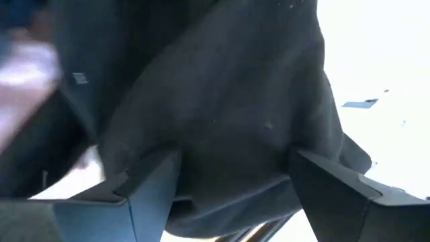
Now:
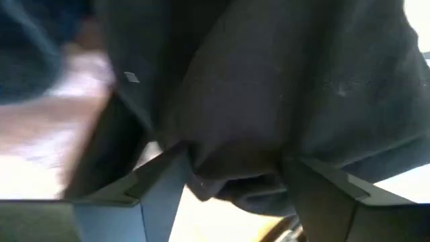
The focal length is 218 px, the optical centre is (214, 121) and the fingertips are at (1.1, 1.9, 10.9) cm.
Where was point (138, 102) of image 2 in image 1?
[84, 102]
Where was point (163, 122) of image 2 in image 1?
[107, 125]
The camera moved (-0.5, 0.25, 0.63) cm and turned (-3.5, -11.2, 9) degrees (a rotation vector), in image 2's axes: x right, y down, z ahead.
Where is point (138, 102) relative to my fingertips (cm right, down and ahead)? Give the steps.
Same point in image 1: (84, 102)
Lens distortion: small
Corrected for the turn = (84, 102) rotated by (3.5, 11.2, -9) degrees = (134, 107)
Parallax in y = 107 - 102 = 5 px, too small to triangulate
Depth ≈ 13.0 cm
Right of the camera = (x - centre x) * depth / focal length = (138 - 214) * 13.0 / 218 = -4.5 cm
Down from the camera = (y - centre y) * depth / focal length = (102 - 121) * 13.0 / 218 = -1.1 cm
Offset = (right, down, depth) - fingertips = (-4.5, -1.1, 13.0) - (1.1, 1.9, 10.9) = (-5.6, -3.0, 2.1) cm
Would closing now pinch that exact spot? no
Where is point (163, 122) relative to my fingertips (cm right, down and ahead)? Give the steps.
Same point in image 1: (107, 125)
Lens distortion: small
Corrected for the turn = (107, 125) rotated by (3.5, 11.2, -9) degrees = (157, 124)
Parallax in x = 157 - 163 = -6 px, too small to triangulate
Depth ≈ 12.8 cm
Right of the camera = (x - centre x) * depth / focal length = (163 - 214) * 12.8 / 218 = -3.0 cm
Down from the camera = (y - centre y) * depth / focal length = (122 - 121) * 12.8 / 218 = 0.1 cm
Offset = (right, down, depth) - fingertips = (-3.0, 0.1, 12.8) - (1.1, 1.9, 10.9) = (-4.1, -1.8, 1.9) cm
Would closing now pinch that exact spot? no
